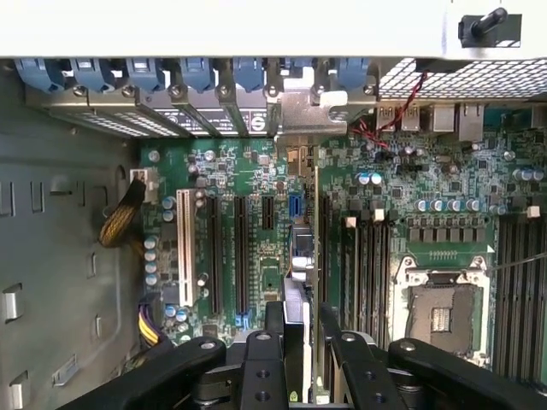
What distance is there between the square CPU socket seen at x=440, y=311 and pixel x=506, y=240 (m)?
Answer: 0.07 m.
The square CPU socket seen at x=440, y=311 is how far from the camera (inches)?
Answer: 10 in.
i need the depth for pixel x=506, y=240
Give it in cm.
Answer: 26 cm.
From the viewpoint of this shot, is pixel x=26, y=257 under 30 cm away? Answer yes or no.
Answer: Yes.
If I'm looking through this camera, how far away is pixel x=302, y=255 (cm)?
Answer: 15 cm.
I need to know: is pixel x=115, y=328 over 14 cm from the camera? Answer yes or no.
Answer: Yes.
